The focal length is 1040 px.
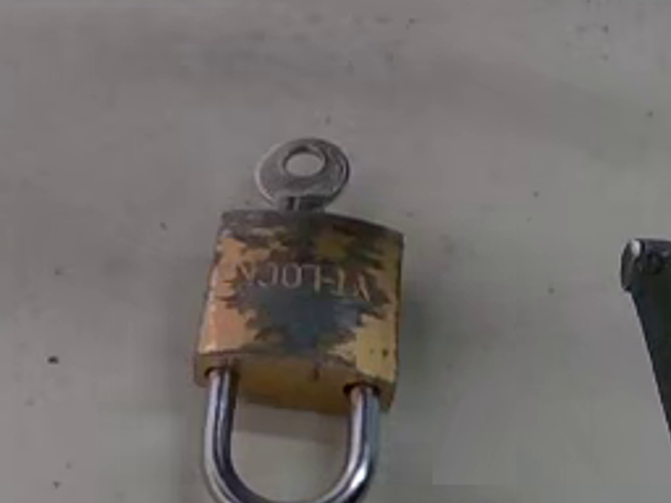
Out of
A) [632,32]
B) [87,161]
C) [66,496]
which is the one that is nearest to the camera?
[66,496]

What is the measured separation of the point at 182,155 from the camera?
14.8 centimetres

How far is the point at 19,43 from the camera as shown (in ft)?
0.524

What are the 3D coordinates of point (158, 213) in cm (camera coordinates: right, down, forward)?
(-2.4, -0.5, 14.1)

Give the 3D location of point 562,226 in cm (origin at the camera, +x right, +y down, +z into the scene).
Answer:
(3.0, -0.4, 14.8)

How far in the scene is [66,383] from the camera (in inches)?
4.83

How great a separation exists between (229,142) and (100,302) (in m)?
0.033

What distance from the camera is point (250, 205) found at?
144 millimetres

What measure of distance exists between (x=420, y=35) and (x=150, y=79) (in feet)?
0.148

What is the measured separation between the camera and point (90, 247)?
5.36 inches

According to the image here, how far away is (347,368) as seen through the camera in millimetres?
120

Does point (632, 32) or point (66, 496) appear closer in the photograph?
point (66, 496)

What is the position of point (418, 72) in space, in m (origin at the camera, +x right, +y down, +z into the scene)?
(0.013, -0.028, 0.165)

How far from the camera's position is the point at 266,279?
0.410 ft

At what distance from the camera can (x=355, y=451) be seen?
0.390ft

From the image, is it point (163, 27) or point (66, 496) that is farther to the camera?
point (163, 27)

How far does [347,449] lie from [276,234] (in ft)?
0.089

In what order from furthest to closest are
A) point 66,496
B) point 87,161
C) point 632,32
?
point 632,32 → point 87,161 → point 66,496

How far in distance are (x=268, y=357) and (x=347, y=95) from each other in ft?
0.181

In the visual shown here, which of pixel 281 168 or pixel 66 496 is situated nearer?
pixel 66 496

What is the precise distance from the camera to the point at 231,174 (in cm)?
14.7

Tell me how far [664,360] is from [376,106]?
0.071 metres
